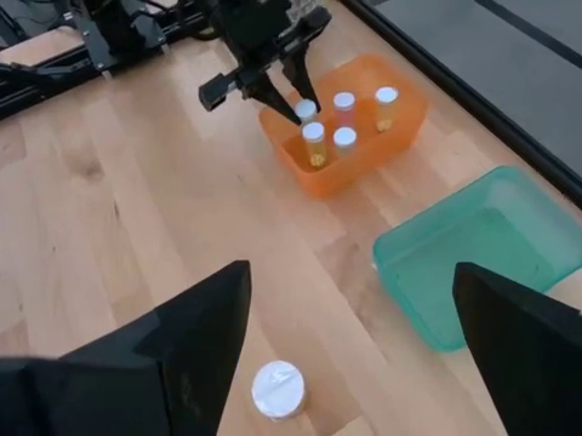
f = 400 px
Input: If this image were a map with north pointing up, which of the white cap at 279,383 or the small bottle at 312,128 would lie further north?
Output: the small bottle
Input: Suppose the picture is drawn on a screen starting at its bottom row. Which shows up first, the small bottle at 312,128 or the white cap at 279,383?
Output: the white cap
